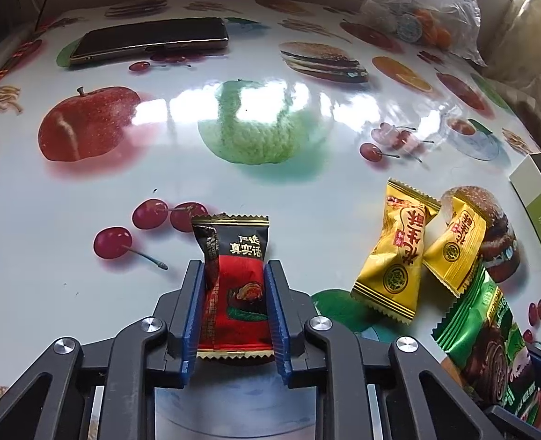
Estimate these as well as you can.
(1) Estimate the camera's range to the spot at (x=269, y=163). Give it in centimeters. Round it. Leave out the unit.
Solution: 17
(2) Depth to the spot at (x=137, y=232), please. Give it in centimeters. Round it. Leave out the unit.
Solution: 13
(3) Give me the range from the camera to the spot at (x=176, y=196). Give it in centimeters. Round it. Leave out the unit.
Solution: 15
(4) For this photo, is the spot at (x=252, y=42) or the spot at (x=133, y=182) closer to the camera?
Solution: spot at (x=133, y=182)
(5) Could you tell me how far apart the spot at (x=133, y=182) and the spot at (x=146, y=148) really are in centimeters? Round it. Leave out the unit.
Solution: 3
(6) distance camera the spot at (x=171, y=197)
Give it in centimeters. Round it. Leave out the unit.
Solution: 15
